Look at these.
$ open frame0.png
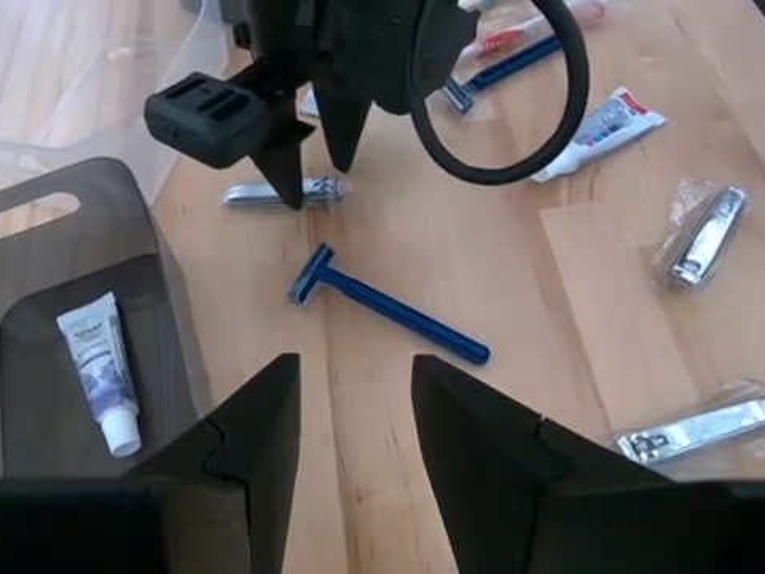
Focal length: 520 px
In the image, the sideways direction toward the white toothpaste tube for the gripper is left.
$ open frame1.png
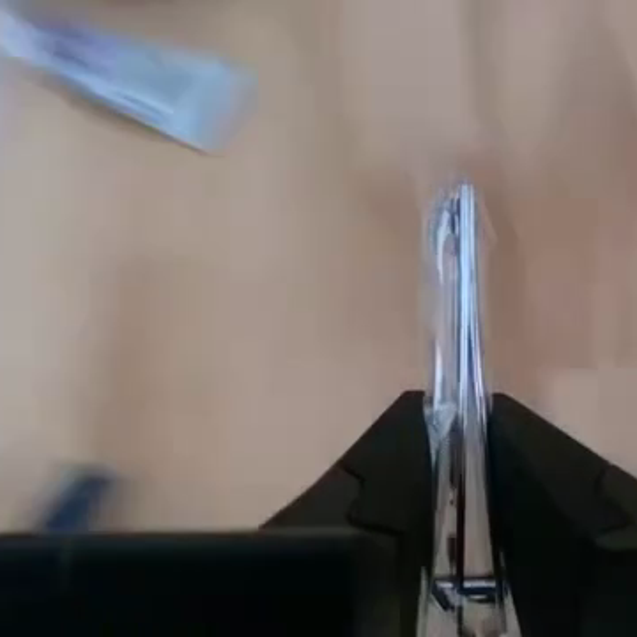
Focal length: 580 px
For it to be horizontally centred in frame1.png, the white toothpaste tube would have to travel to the right.
